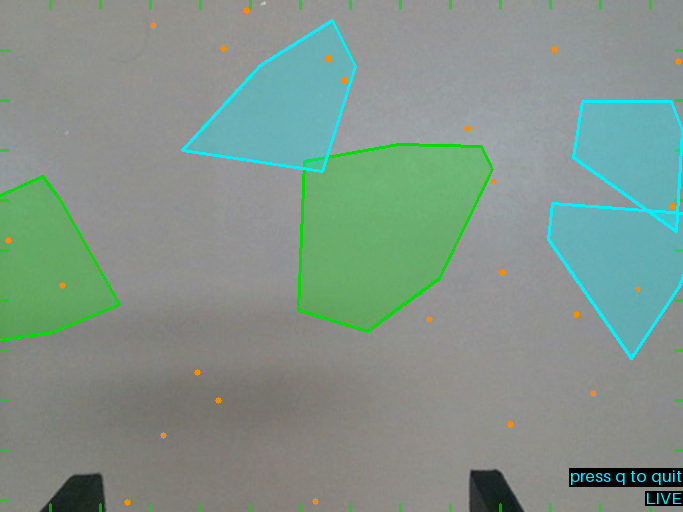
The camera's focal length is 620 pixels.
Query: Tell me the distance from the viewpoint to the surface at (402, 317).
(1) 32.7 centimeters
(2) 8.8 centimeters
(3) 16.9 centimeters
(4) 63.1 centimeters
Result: 4
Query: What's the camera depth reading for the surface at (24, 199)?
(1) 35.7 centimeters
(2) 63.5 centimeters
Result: 2
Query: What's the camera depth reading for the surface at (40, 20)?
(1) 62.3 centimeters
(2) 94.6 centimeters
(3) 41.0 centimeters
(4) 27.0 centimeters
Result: 1
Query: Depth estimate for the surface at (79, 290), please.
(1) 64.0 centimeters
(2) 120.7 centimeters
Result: 1
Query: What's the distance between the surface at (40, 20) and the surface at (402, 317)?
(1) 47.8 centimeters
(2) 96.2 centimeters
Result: 1
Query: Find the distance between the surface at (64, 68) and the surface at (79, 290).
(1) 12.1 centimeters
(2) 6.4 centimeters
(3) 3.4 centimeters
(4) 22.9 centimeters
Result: 4
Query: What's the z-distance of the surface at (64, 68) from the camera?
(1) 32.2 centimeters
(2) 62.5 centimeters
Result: 2
